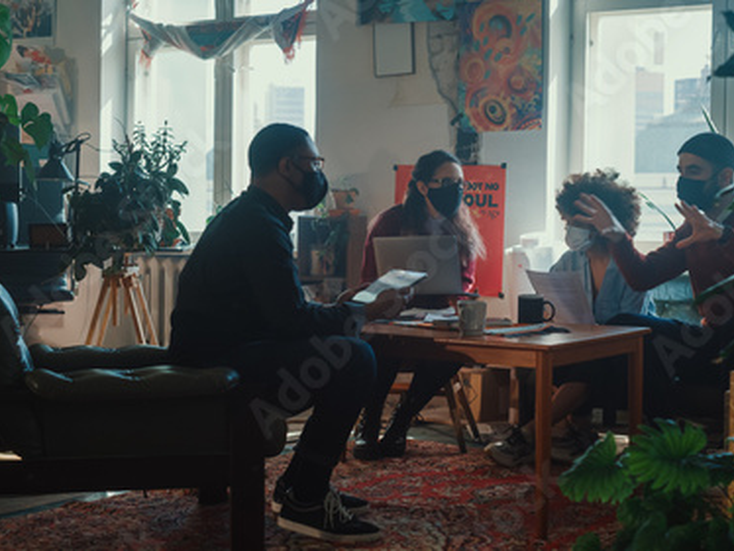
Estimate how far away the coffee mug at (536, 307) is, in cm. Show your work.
Edge pixels: (517, 309), (555, 309)
Physical size ≈ 12.1 cm
Apparent size = 555 - 517 = 38 px
Focal length ≈ 1010 px
Depth = focal length · physical size / apparent size = 1010 · 12.1 / 38 = 321.6 cm
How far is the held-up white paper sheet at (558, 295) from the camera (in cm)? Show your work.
Edge pixels: (526, 270), (594, 323)
Physical size ≈ 30.0 cm
Apparent size = √((594 - 526)² + (323 - 270)²) = 86 px
Depth = focal length · physical size / apparent size = 1010 · 30.0 / 86 = 352.3 cm
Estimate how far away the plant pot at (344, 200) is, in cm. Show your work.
Edge pixels: (329, 196), (358, 196)
Physical size ≈ 15.3 cm
Apparent size = 358 - 329 = 29 px
Depth = focal length · physical size / apparent size = 1010 · 15.3 / 29 = 532.9 cm
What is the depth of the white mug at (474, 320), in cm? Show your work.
Edge pixels: (472, 299), (472, 337)
Physical size ≈ 10.7 cm
Apparent size = 337 - 299 = 38 px
Depth = focal length · physical size / apparent size = 1010 · 10.7 / 38 = 284.4 cm
